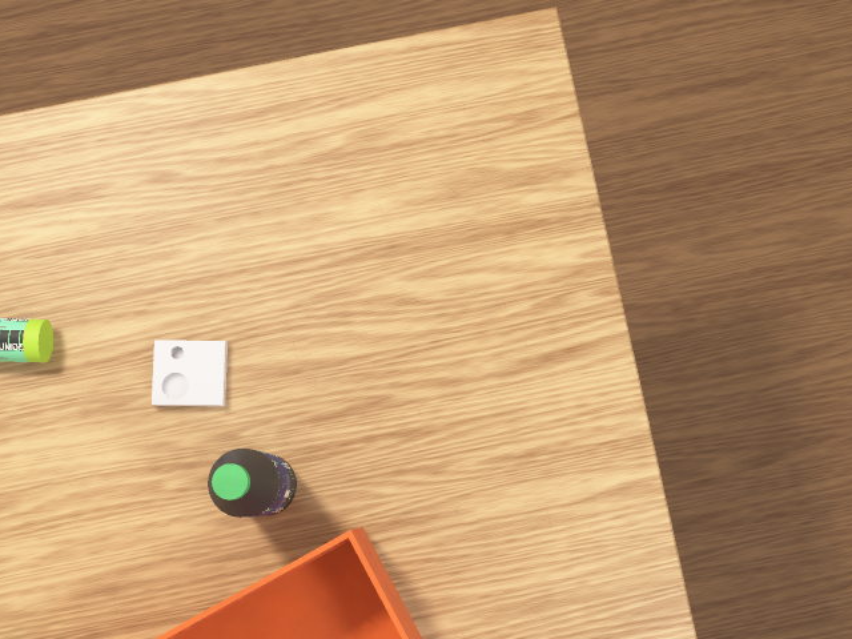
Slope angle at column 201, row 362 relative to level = 0 deg
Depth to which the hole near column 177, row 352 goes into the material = 1.0 cm
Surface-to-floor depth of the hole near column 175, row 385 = 0.7 cm
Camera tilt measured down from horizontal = 81 deg
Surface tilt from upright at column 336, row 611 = 90 deg
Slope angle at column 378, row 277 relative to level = 0 deg
